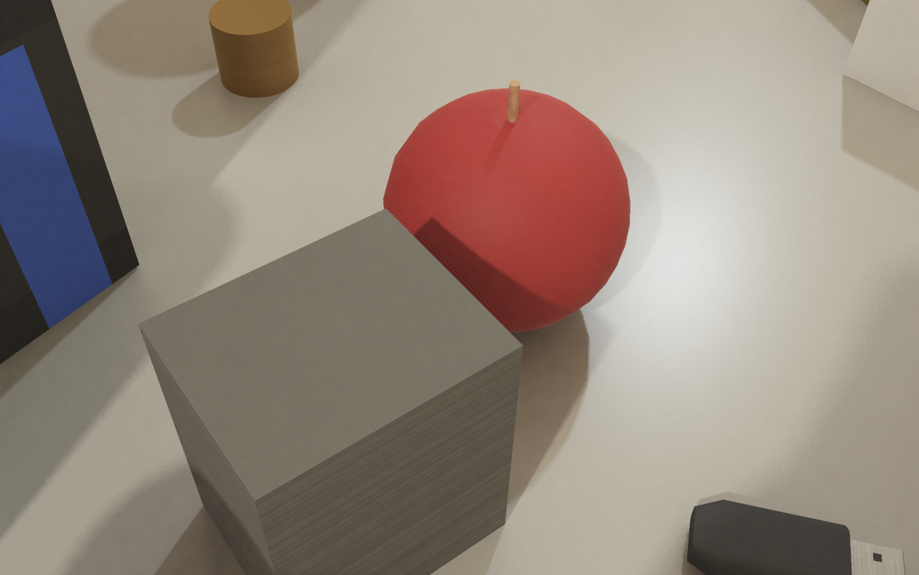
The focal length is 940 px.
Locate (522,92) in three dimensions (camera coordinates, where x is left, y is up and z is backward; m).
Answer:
(-0.016, 0.049, -0.237)

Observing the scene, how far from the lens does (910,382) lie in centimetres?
24.7

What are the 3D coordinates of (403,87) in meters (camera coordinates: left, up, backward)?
(0.020, 0.071, -0.333)

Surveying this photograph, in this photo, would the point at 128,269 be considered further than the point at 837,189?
No

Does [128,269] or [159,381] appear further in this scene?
[128,269]

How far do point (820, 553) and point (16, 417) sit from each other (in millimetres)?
193

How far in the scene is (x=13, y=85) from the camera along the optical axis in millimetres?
211

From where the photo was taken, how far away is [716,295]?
10.50 inches

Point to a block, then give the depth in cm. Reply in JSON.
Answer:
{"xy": [343, 407], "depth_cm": 16.0}

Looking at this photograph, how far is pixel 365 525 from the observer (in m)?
0.17

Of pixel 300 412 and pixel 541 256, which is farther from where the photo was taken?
pixel 541 256

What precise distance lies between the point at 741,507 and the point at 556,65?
0.19m

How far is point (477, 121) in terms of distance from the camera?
0.23 meters

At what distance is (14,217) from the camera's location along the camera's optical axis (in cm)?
22.8

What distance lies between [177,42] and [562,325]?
0.625ft

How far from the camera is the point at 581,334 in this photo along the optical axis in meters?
0.26

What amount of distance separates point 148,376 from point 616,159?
0.13m

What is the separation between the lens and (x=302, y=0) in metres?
0.37
